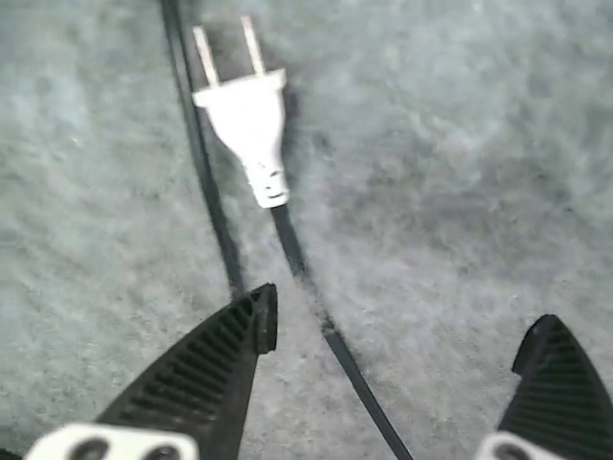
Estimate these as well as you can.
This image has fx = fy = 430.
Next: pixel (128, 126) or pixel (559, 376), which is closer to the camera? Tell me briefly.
Of pixel (128, 126) and pixel (559, 376), the one in front from the camera's view is pixel (559, 376).
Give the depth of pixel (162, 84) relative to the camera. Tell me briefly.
Along the camera's viewing axis, pixel (162, 84) is 123 mm out.
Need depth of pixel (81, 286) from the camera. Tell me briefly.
Pixel (81, 286) sits 158 mm from the camera.
